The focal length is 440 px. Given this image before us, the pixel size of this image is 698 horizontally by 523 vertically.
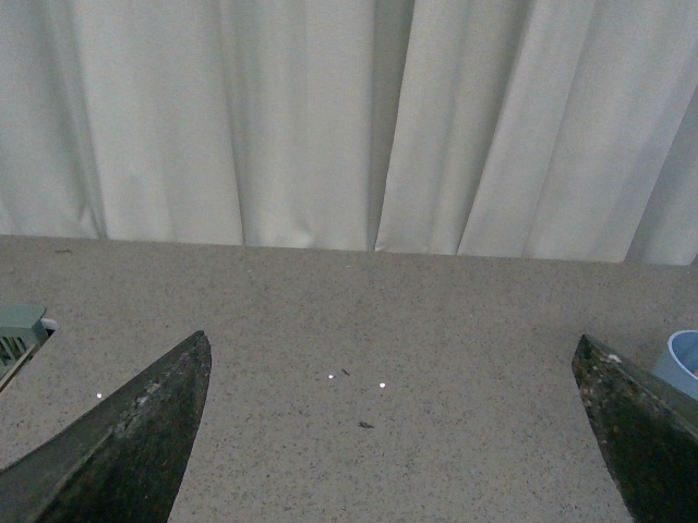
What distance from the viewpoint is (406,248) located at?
657 millimetres

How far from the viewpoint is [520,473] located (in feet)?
1.227

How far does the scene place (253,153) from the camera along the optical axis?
58.6 centimetres

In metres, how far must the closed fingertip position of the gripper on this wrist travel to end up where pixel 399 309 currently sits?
0.454

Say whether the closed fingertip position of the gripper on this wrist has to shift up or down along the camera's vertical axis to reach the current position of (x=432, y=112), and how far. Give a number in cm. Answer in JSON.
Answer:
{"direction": "up", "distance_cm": 21.1}

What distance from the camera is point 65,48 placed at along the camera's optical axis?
518 mm

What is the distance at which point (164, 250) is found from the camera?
0.637 m

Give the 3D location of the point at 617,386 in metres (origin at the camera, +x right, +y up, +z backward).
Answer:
(0.052, -0.023, -0.083)

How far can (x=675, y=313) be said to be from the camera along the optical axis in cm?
57.8

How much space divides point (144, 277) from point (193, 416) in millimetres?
546

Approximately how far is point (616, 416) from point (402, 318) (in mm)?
455

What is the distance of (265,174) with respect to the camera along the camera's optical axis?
0.602 m

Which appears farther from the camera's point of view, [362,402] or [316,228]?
[316,228]

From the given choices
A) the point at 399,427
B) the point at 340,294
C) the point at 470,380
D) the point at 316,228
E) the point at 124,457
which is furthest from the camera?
the point at 316,228

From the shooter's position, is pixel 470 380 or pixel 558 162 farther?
pixel 558 162

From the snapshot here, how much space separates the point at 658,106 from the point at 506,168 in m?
0.195

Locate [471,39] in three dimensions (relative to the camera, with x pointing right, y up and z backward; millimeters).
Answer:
(143, 266, -502)

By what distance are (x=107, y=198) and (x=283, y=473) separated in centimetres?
46.8

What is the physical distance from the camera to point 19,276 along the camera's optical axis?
0.570m

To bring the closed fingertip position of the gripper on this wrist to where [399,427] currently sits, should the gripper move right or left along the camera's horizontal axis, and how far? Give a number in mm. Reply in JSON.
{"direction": "right", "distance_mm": 38}

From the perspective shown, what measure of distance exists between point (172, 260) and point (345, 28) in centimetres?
37.9

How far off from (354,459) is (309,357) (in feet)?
0.420

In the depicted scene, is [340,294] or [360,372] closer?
[360,372]

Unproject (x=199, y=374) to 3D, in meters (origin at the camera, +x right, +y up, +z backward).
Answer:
(-0.031, -0.022, -0.091)

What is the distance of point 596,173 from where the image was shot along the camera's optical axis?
0.591 meters

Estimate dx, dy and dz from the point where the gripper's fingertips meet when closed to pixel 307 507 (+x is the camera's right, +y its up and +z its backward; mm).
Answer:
(-43, -170, -239)

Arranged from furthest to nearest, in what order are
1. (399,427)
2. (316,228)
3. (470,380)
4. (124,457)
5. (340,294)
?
(316,228), (340,294), (470,380), (399,427), (124,457)
